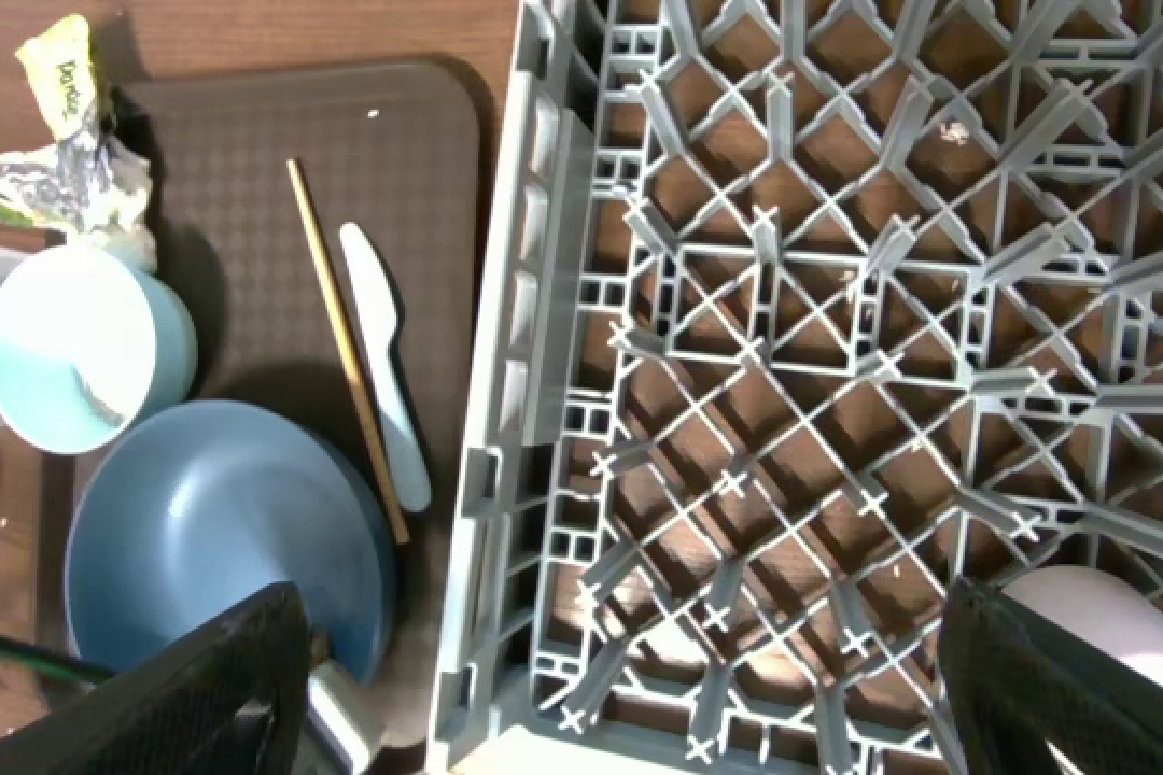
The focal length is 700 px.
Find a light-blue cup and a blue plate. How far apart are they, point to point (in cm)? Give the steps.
Light-blue cup: pixel (89, 341), depth ≈ 44.0 cm
Blue plate: pixel (229, 506), depth ≈ 42.1 cm
Offset in the image plane ≈ 14.4 cm
Depth offset = 44.0 - 42.1 = 1.9 cm
Straight-line distance = √(offset in the image plane² + depth offset²) = √(14.4² + 1.9²) = 14.5 cm
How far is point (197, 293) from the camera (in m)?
0.44
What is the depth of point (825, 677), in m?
0.35
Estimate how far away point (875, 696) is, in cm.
34.4
